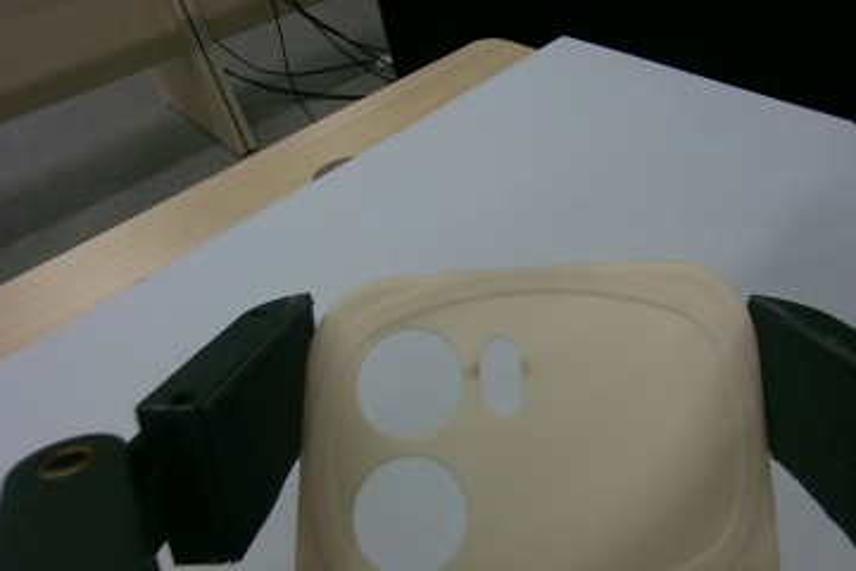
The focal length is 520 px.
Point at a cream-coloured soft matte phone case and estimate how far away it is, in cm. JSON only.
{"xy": [595, 469], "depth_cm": 8.2}
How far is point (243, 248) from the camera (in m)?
0.31
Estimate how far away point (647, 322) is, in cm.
8.5
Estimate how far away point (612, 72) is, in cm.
42.0
